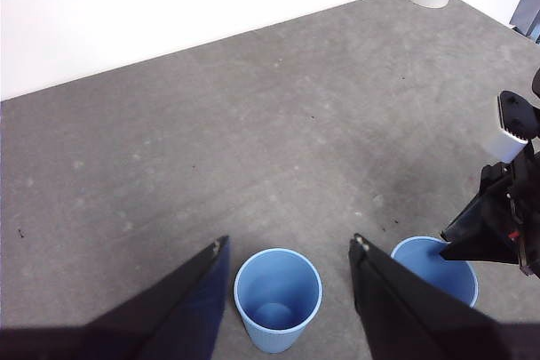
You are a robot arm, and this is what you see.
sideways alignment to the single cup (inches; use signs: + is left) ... 0.6
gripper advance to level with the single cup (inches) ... 11.0
